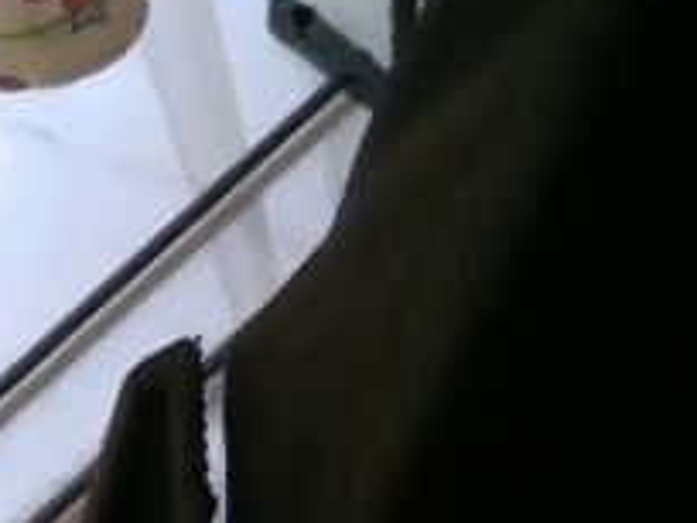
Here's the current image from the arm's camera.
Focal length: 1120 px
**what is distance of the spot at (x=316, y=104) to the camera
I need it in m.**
1.02 metres

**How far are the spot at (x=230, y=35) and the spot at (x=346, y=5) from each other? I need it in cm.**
11 centimetres

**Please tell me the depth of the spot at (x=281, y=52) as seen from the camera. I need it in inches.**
41 inches

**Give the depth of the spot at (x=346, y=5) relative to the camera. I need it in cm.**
106 centimetres

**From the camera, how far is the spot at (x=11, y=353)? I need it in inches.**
36 inches

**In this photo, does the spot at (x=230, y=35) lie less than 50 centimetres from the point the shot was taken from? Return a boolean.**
false

